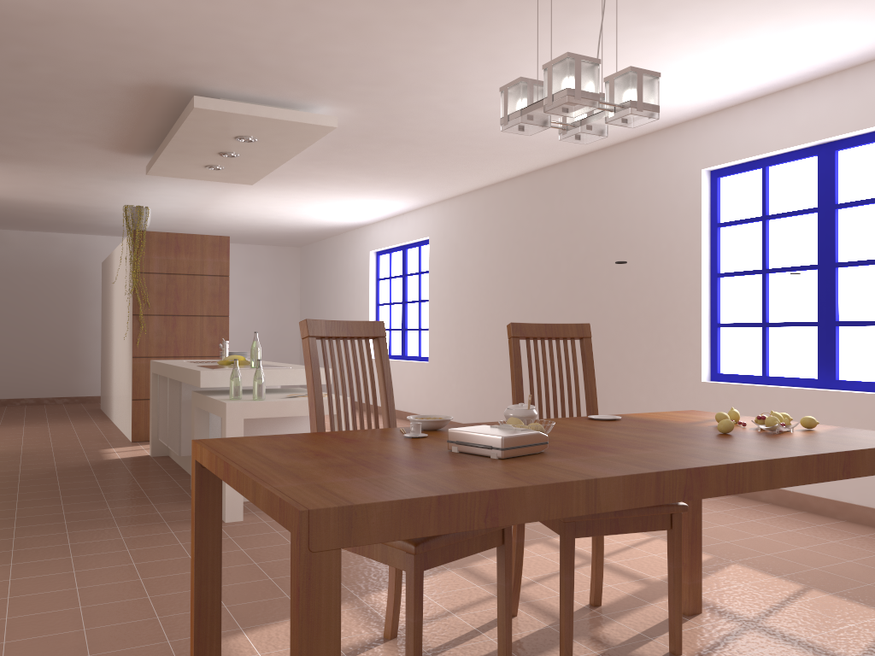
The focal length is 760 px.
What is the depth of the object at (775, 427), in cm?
215.7
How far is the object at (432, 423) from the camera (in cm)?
220.0
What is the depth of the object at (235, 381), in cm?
431.2
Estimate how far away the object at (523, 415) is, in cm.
216.9
